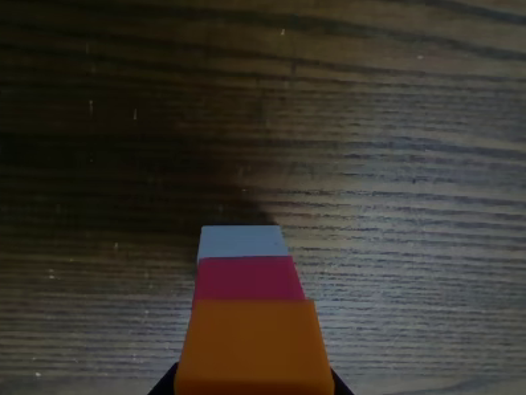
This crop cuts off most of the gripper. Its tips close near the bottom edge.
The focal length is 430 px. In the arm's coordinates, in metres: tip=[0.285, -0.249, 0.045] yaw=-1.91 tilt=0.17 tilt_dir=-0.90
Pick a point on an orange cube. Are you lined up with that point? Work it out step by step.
Orange cube: at (255, 363)
Where the gripper would land: (248, 389)
Offset right in the image ≈ 0.000 m
Offset up in the image ≈ 0.017 m
Image right, in the arm's axes = (cos(yaw), sin(yaw)) = (cos(-1.91), sin(-1.91)) = (-0.333, -0.943)
Image up, in the arm's axes = (-sin(yaw), cos(yaw)) = (0.943, -0.333)
Move = offset right × image right + offset up × image up = 0.000 × (-0.333, -0.943) + 0.017 × (0.943, -0.333) = (0.016, -0.006) m
New position = tip + move = (0.285, -0.249) + (0.016, -0.006) = (0.301, -0.255) m
Length of the move = √(0.016² + (-0.006)²) = 0.017 m
Lined up (within 0.02 m)? 0.017 < 0.02, so yes
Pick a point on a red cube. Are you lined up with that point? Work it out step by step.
Red cube: at (245, 279)
Where the gripper would land: (248, 389)
Offset right in the image ≈ 0.001 m
Offset up in the image ≈ 0.019 m
Image right, in the arm's axes = (cos(yaw), sin(yaw)) = (cos(-1.91), sin(-1.91)) = (-0.333, -0.943)
Image up, in the arm's axes = (-sin(yaw), cos(yaw)) = (0.943, -0.333)
Move = offset right × image right + offset up × image up = 0.001 × (-0.333, -0.943) + 0.019 × (0.943, -0.333) = (0.018, -0.007) m
New position = tip + move = (0.285, -0.249) + (0.018, -0.007) = (0.303, -0.256) m
Length of the move = √(0.018² + (-0.007)²) = 0.019 m
Lined up (within 0.02 m)? 0.019 < 0.02, so yes
